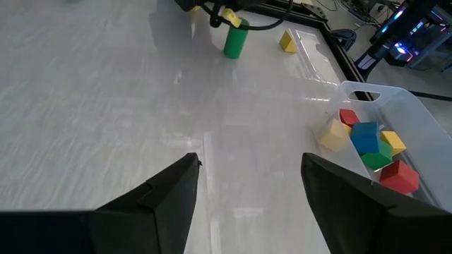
Q: What's the hand-relative offset to the loose yellow block (cm)?
A: right by 11.3, up by 5.5 and forward by 39.6
Q: The green cylinder — depth (cm)?
A: 38.2
Q: Is the green cylinder higher or lower than the gripper's aim point in the wrist camera, and by what distance (cm)?
A: up by 5.5
